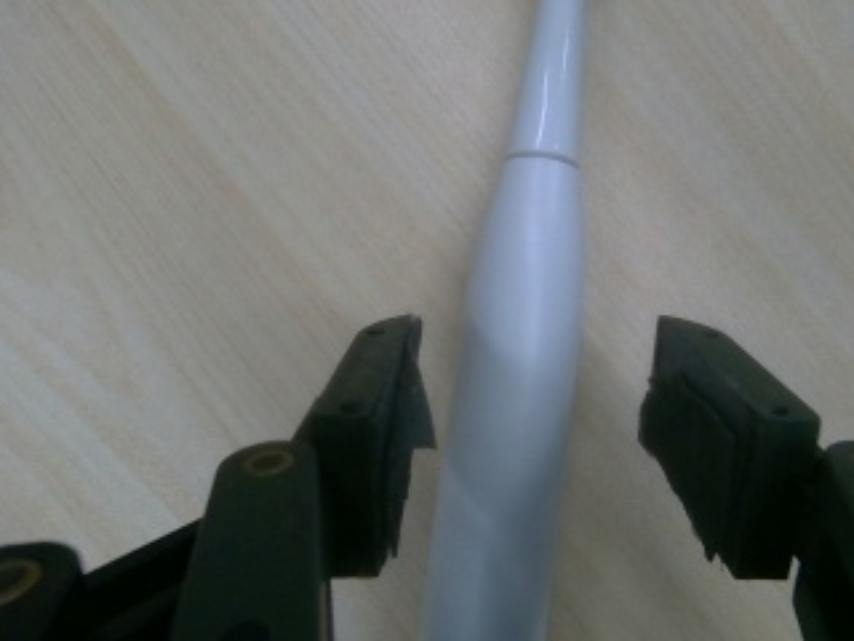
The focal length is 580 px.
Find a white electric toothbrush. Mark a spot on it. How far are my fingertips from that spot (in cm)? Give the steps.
Where the fingertips would meet: pixel (527, 354), depth ≈ 11.2 cm
White electric toothbrush: pixel (519, 375), depth ≈ 11.5 cm
Ahead = object depth − fingertip depth = 11.5 − 11.2 = 0.3 cm
Right of the fingertips ≈ -0.1 cm
Down from the fingertips ≈ 0.4 cm
Distance = √(ahead² + right² + down²) = √(0.3² + (-0.1)² + 0.4²) = 0.5 cm
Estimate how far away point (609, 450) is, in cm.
13.4
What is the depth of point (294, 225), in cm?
13.4
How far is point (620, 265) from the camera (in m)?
0.14
